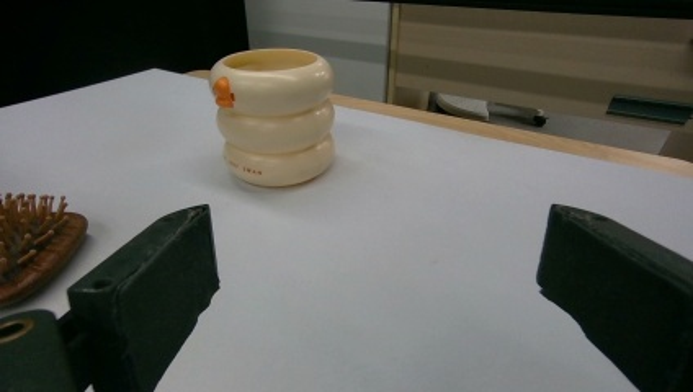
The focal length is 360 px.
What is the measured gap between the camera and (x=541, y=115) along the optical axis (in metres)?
1.951

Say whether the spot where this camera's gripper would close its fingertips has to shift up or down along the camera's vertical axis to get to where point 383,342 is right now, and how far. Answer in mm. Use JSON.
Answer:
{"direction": "down", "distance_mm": 71}

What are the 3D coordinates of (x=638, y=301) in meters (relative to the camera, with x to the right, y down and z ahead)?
(0.055, 0.020, 0.066)

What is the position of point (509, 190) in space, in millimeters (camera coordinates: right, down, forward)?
(143, -5, 309)

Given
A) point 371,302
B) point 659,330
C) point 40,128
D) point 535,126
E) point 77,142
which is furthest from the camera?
point 535,126

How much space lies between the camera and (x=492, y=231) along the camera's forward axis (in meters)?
0.263

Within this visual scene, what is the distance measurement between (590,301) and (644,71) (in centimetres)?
140.8

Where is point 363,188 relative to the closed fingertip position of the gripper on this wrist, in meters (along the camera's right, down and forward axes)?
(0.007, -0.013, 0.199)

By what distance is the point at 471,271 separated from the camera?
229 millimetres

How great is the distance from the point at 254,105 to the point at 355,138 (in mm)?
158

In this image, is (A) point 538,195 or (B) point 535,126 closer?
(A) point 538,195

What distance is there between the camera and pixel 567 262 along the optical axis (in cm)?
8.2

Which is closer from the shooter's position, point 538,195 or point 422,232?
point 422,232

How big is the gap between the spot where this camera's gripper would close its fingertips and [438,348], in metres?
0.109

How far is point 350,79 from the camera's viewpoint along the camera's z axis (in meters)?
1.565

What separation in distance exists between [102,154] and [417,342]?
361mm

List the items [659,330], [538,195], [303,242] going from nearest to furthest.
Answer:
[659,330], [303,242], [538,195]

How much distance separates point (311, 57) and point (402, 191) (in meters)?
0.141

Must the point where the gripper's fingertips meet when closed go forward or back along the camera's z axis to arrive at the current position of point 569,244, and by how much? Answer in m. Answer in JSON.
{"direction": "back", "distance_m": 0.031}

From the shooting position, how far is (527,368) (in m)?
0.174

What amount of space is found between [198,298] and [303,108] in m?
0.215

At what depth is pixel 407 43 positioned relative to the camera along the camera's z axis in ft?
4.613

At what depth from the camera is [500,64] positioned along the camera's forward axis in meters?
1.289

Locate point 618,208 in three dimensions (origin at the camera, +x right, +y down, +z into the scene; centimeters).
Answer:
(22.2, 1.0, 28.6)

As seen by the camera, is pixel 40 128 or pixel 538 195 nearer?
pixel 538 195

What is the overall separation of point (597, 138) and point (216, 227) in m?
1.875

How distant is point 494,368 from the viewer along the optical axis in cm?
17.4
